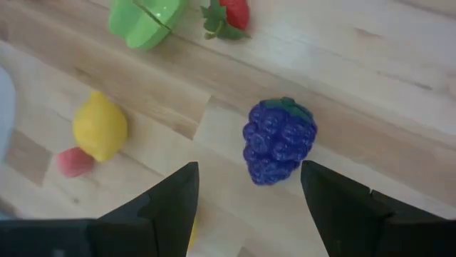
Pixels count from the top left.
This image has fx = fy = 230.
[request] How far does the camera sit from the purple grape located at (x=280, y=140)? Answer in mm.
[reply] Roughly 143 mm
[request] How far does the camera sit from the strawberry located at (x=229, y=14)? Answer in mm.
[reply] Roughly 162 mm
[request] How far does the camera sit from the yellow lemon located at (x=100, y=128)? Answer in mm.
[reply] Roughly 191 mm
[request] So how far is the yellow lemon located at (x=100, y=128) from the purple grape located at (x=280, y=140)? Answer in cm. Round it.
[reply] Roughly 15 cm
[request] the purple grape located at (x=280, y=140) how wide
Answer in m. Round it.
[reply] Roughly 0.04 m
